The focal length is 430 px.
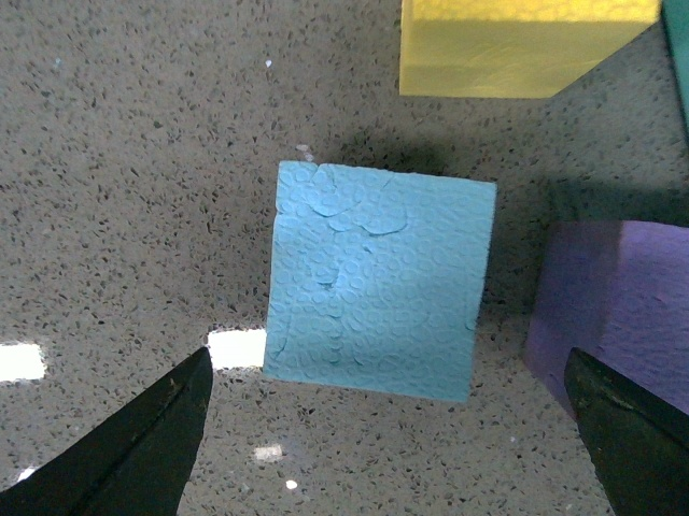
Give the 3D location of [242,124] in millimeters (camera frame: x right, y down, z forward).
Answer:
(-39, -54, 165)

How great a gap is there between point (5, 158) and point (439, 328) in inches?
7.22

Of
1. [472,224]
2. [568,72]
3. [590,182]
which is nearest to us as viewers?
[472,224]

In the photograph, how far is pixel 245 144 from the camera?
0.542 feet

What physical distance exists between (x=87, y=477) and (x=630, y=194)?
18.1 cm

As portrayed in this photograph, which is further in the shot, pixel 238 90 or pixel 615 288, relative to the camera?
pixel 238 90

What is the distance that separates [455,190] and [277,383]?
11.0cm

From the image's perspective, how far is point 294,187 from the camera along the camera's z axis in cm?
11.0

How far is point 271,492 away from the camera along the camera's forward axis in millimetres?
179

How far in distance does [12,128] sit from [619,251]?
0.219m

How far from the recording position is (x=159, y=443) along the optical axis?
0.248 feet

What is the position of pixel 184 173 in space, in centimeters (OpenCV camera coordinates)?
(-6.3, -3.5, 16.8)

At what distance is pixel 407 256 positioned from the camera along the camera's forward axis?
0.356 ft

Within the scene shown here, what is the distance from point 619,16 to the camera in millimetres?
94

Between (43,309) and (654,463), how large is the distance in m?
0.208

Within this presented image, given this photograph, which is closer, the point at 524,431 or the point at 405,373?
the point at 405,373

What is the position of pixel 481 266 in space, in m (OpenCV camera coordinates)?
(0.034, 0.001, 0.107)

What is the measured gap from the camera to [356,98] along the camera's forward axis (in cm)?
16.1

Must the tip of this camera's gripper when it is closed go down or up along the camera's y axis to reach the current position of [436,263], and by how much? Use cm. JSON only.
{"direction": "up", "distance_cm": 2.2}

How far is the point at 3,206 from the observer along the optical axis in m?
0.174

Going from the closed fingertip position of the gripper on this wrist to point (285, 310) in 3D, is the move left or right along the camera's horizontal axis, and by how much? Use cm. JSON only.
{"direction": "left", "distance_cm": 2.3}

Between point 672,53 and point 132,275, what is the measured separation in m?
0.219

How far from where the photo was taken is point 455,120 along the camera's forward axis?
0.160 metres

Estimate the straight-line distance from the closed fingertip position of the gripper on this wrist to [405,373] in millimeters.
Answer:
14

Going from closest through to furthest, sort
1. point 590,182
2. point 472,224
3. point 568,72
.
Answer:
1. point 472,224
2. point 568,72
3. point 590,182

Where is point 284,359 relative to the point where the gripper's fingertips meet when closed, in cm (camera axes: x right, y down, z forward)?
(-2.4, 0.3, 1.2)
